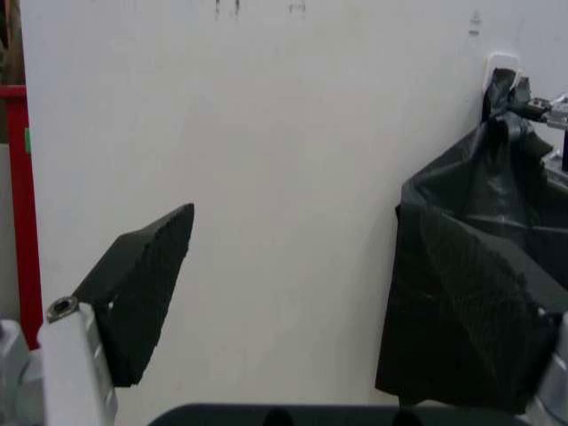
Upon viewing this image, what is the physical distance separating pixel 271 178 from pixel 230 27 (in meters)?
0.189

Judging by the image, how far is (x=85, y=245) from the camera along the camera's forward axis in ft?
1.591

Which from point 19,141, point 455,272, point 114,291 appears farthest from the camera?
point 19,141

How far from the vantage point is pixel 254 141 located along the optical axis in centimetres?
47.1

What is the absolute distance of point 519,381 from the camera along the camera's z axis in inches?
3.04

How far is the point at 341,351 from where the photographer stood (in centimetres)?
52.2

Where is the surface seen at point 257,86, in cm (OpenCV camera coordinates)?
(-4.0, -15.5, 46.0)

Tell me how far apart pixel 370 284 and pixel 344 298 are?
49 millimetres

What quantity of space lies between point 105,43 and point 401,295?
1.828 feet

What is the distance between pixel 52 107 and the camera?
0.454m

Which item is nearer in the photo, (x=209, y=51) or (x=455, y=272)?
(x=455, y=272)

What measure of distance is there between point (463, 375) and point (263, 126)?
446mm

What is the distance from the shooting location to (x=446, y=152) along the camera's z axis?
45.8 cm

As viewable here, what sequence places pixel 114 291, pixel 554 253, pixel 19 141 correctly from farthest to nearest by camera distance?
pixel 19 141 → pixel 554 253 → pixel 114 291

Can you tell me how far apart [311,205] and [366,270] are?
130 millimetres

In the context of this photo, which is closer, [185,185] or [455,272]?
[455,272]

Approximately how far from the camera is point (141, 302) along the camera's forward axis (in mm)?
85

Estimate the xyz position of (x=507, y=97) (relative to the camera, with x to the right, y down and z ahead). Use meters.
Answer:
(0.342, -0.136, 0.436)

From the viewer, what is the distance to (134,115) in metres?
0.460

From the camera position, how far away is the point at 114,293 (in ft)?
0.245

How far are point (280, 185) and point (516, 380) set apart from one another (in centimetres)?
41.6

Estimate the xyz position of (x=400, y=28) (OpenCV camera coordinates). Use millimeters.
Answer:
(186, -222, 453)

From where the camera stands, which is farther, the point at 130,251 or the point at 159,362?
the point at 159,362
